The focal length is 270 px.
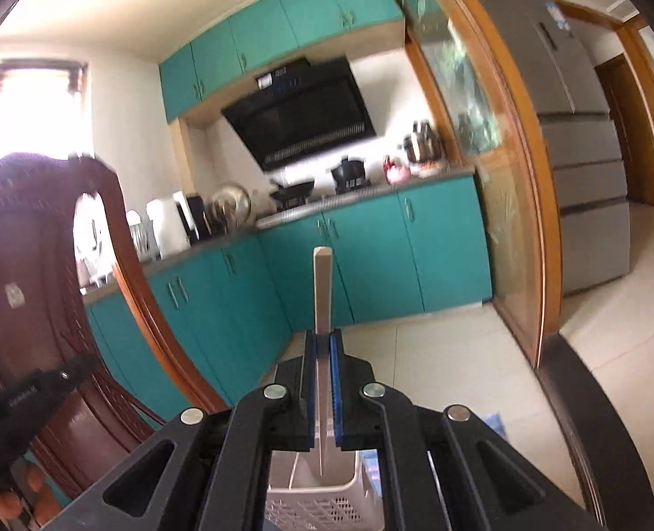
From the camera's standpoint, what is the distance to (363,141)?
5.965ft

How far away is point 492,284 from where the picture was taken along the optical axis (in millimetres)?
1400

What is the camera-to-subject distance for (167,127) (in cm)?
160.9

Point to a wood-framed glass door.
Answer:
[497, 181]

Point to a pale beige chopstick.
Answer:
(323, 287)

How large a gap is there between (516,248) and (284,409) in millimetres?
1192

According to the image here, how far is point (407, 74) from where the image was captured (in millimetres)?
1614

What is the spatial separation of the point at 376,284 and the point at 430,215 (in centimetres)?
49.8

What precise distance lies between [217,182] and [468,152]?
6.067 feet

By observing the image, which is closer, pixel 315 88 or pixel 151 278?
pixel 151 278

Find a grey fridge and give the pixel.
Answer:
(581, 137)

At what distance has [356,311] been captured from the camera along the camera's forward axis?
164.6 centimetres

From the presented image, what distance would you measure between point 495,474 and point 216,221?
5.486ft

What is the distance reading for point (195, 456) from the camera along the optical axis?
5.1 cm

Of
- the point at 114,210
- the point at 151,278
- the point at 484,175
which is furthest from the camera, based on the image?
the point at 484,175

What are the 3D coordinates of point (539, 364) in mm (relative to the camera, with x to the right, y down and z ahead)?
(878, 404, 812)

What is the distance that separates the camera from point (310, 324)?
5.711 ft

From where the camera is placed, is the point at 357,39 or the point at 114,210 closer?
the point at 114,210

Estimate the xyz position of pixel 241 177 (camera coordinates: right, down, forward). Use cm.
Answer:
(-68.2, -70.9, 202.9)

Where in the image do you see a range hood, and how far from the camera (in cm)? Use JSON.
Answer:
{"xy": [302, 115], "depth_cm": 165.1}

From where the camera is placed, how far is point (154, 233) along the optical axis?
986mm
